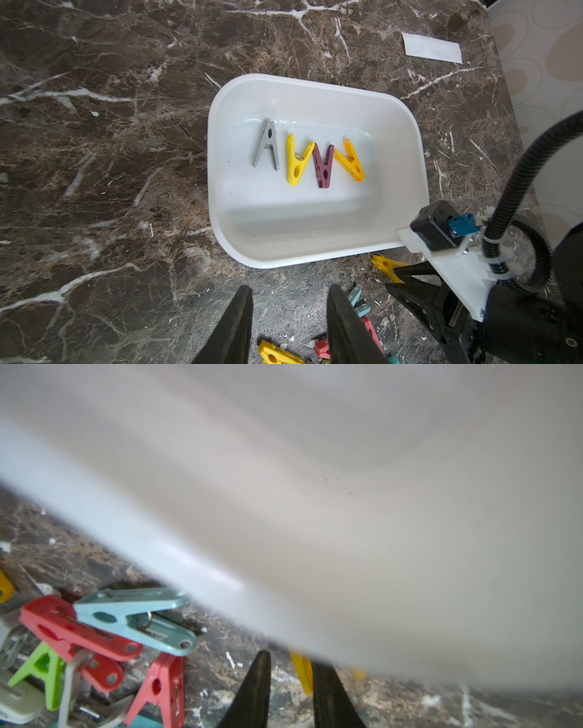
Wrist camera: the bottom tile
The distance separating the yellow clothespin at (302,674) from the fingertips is 0.7 centimetres.
